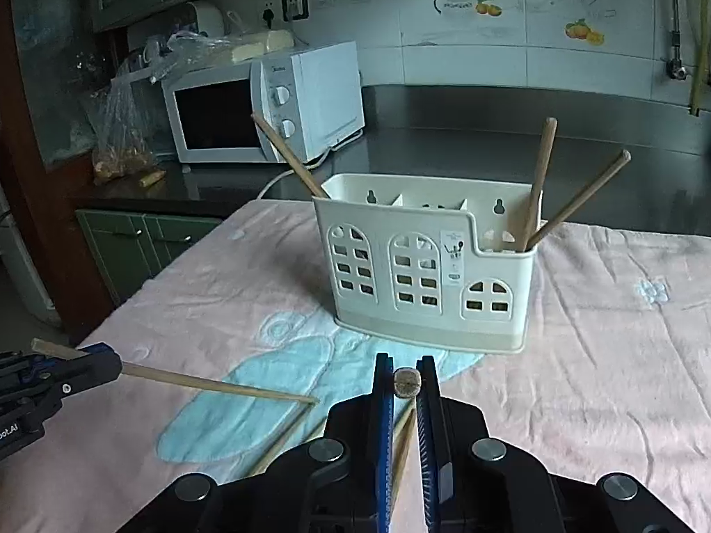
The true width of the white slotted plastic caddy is 0.185 m.
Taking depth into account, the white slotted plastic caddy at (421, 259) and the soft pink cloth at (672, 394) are 0.258 m apart.
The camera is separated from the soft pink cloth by 0.310 m.
